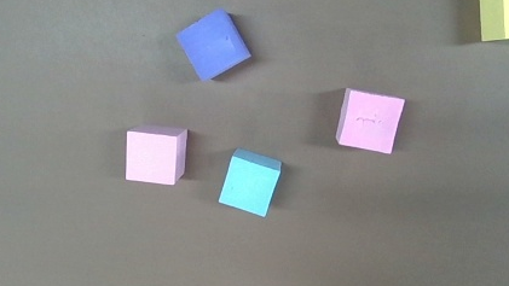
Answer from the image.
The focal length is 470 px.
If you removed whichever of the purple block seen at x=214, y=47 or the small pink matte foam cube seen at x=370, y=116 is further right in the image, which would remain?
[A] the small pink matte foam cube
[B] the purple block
B
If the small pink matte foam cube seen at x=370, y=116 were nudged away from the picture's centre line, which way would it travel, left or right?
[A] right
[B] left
A
